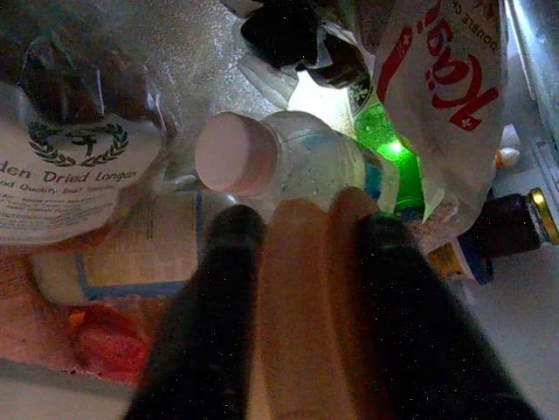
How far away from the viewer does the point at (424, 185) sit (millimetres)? 259 millimetres
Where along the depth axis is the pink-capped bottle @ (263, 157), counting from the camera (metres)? 0.127 metres
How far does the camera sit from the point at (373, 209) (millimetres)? 112 millimetres
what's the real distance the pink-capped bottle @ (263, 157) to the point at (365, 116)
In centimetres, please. 22.2 centimetres
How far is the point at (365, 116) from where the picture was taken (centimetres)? 32.3 centimetres
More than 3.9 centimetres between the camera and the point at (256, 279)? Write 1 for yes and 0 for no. 1
